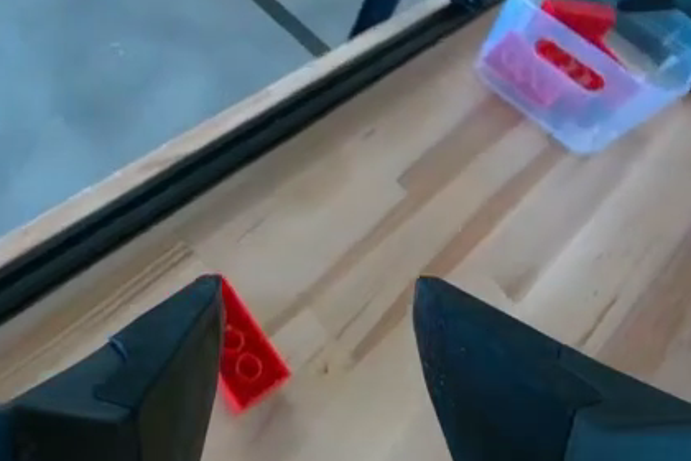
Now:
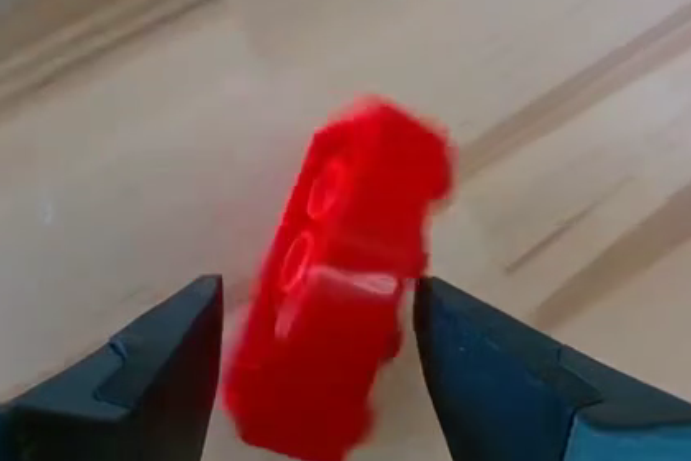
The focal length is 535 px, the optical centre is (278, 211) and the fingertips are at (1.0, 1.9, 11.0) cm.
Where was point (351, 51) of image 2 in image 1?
[250, 263]
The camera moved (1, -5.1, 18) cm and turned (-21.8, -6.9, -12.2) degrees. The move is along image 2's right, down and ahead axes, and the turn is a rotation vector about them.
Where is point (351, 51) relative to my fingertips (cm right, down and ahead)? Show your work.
Match in image 1: (250, 263)
Lens distortion: small
With the camera's turn undone = (250, 263) rotated by (21.8, 6.9, 12.2) degrees = (327, 56)
Parallax in x = 327 - 351 = -24 px
Pixels from centre = 327 - 278 = 49 px
Depth = (focal length * move right - pixels from centre * move ahead) / parallax = (535 * 1 - 49 * 18) / (-24) = (535 - 882) / (-24) = -347 / (-24) = 14.5 cm
Right of the camera = (x - centre x) * depth / focal length = (351 - 278) * 14.5 / 535 = 2.0 cm
Down from the camera = (y - centre y) * depth / focal length = (51 - 211) * 14.5 / 535 = -4.3 cm
From the fingertips = (right, down, depth) - fingertips = (2.0, -4.3, 14.5) - (1.0, 1.9, 11.0) = (1.0, -6.2, 3.5) cm
Between the fingers? no
